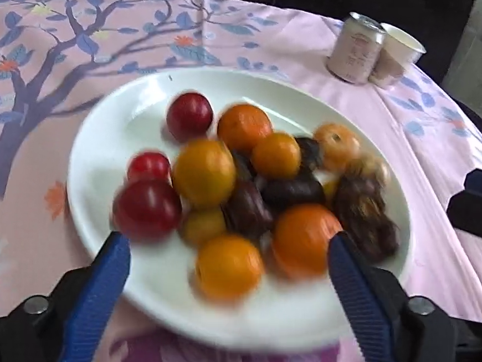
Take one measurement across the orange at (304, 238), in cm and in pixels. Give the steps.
Actual span ≈ 4.7 cm
Edge pixels: (290, 277), (317, 204)
Span in the image = √((317 − 290)² + (277 − 204)²) = 78 px
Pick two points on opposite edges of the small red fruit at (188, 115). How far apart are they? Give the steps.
Actual span ≈ 3.7 cm
Edge pixels: (166, 122), (212, 108)
Span in the image = √((212 − 166)² + (122 − 108)²) = 48 px
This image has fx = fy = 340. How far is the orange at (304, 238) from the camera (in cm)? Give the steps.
Distance = focal length × actual span / span in the image = 340 × 4.7 / 78 = 20.5 cm
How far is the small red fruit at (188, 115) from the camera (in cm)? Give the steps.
Distance = focal length × actual span / span in the image = 340 × 3.7 / 48 = 26.2 cm
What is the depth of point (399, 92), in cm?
47.5
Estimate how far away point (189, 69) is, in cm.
31.1
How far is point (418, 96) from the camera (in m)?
0.477
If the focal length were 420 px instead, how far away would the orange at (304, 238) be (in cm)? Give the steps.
Distance = focal length × actual span / span in the image = 420 × 4.7 / 78 = 25.3 cm
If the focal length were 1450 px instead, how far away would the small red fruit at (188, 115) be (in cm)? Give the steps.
Distance = focal length × actual span / span in the image = 1450 × 3.7 / 48 = 111.8 cm
